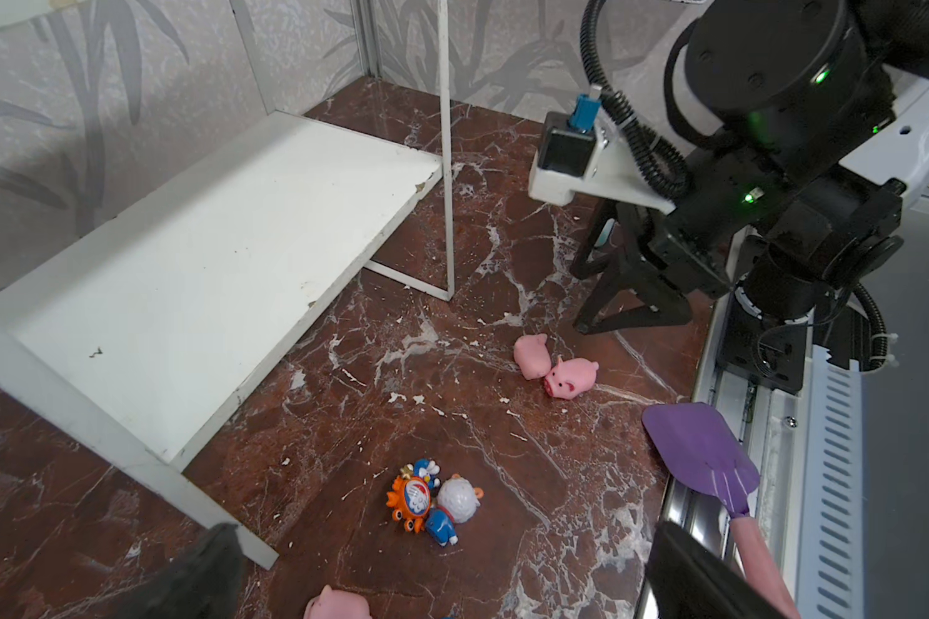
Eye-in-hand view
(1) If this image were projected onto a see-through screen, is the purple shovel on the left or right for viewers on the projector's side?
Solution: Right
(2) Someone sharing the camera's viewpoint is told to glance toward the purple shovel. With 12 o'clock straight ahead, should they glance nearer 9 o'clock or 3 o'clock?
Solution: 3 o'clock
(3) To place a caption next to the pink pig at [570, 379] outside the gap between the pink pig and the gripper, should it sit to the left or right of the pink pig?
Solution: Right
